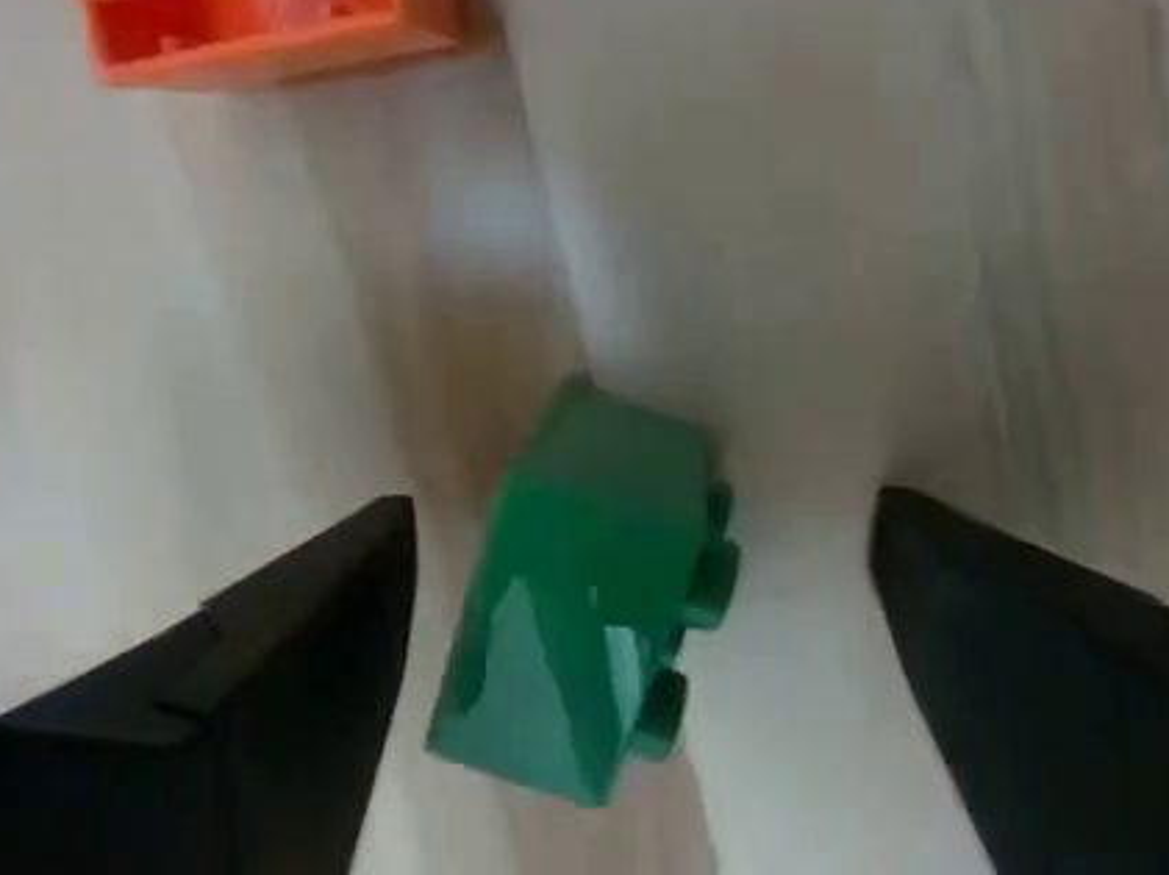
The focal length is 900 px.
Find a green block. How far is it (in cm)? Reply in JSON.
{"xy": [603, 573], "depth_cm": 8.0}
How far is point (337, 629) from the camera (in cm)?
7.9
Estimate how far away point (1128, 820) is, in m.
0.066
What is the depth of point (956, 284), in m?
0.098
